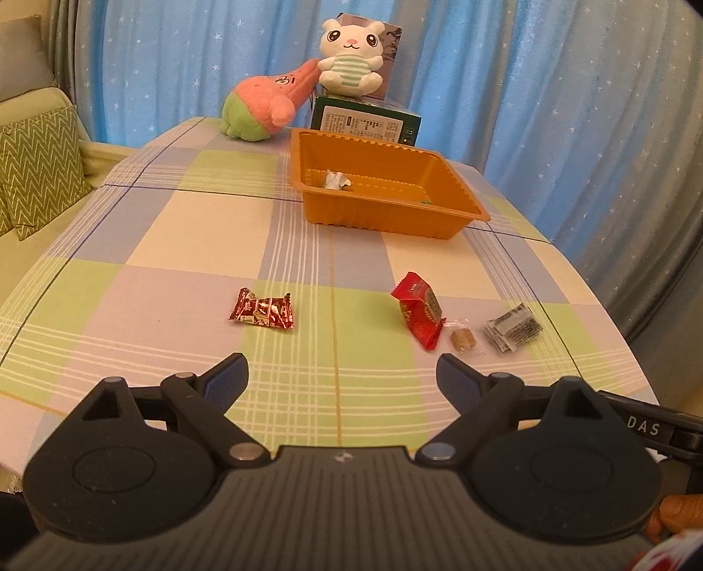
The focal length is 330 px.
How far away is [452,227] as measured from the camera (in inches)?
17.20

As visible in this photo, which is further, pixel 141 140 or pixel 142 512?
pixel 141 140

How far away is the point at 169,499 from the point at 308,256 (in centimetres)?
33.0

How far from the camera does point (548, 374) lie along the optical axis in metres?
0.294

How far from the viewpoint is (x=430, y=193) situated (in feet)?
1.802

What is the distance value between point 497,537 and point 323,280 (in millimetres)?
310

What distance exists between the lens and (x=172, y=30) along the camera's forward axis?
29.55 inches

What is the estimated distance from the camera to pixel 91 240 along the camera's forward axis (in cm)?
29.9

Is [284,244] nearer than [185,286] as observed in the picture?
No

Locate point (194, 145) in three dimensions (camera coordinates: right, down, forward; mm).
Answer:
(-286, -256, 552)

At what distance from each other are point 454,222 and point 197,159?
432 millimetres

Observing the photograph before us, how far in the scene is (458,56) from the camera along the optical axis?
74.4 centimetres

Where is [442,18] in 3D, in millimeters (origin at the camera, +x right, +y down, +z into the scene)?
(264, -690, 637)

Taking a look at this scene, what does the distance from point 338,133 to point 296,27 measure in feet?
1.784

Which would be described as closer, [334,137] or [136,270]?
[136,270]

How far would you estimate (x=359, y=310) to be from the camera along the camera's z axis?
31.6 centimetres

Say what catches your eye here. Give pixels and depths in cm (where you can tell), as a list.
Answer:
- orange tray [386,218]: 41.4 cm
- white plush bunny [349,56]: 51.1 cm
- larger red packet [421,311]: 29.0 cm
- dark clear-wrapped packet [513,328]
- green zigzag cushion [39,171]
- red foil candy [262,309]: 27.2 cm

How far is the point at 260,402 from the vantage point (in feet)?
0.718
